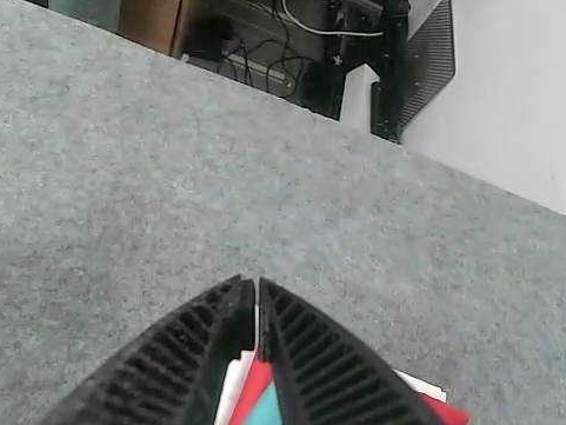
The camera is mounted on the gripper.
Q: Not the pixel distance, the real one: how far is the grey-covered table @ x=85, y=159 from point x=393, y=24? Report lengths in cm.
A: ~125.6 cm
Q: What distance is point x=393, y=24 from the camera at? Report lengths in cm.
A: ~147.6 cm
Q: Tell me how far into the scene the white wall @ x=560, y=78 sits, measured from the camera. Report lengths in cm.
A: ~76.5 cm
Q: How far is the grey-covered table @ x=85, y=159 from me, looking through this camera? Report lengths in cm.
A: ~40.8 cm
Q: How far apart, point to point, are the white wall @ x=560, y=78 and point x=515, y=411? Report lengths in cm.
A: ~53.4 cm
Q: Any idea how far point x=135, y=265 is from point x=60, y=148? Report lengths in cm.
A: ~10.8 cm
